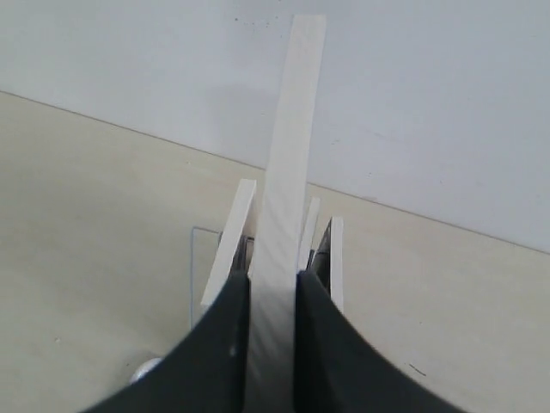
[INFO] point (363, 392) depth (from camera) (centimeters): 6.5
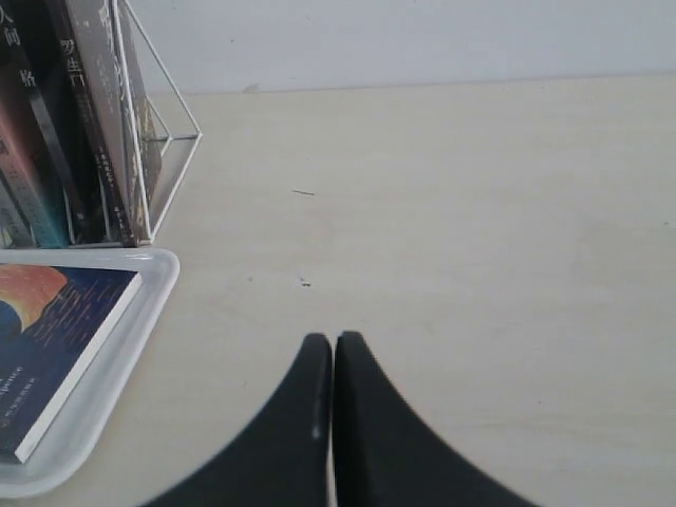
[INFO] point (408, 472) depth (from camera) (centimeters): 6.7
